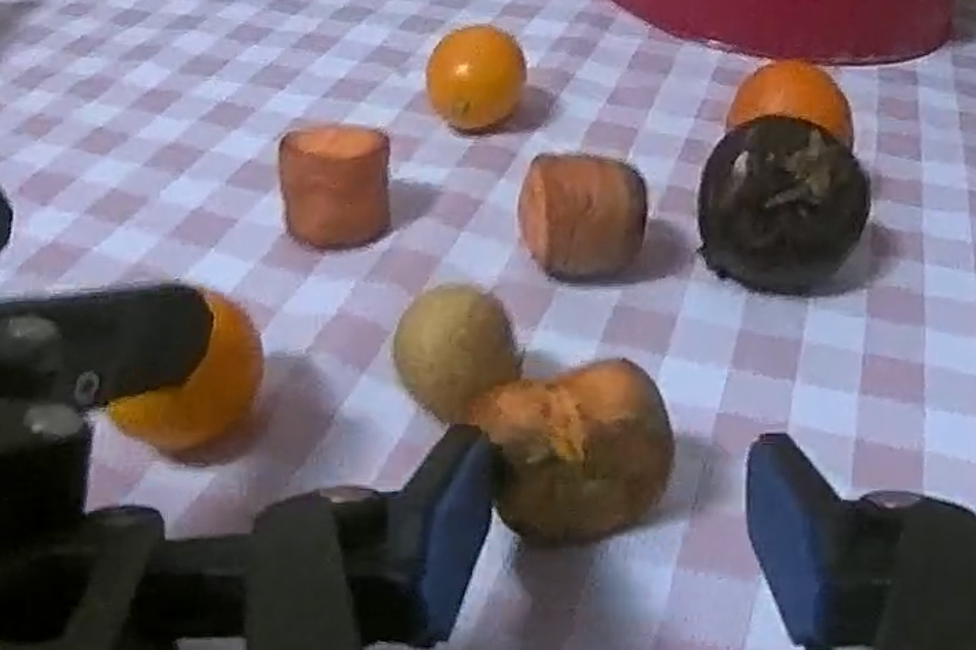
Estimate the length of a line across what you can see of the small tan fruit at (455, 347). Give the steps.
True size ≈ 2.6 cm
Opposite edges: (403, 389), (504, 308)
Size in the image = √((504 - 403)² + (389 - 308)²) = 129 px
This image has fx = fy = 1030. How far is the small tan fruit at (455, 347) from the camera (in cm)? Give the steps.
Distance = focal length · true size / size in the image = 1030 · 2.6 / 129 = 20.8 cm
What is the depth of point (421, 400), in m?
0.198
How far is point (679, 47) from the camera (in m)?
0.382
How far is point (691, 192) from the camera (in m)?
0.293
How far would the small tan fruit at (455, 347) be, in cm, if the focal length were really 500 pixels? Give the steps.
Distance = focal length · true size / size in the image = 500 · 2.6 / 129 = 10.1 cm
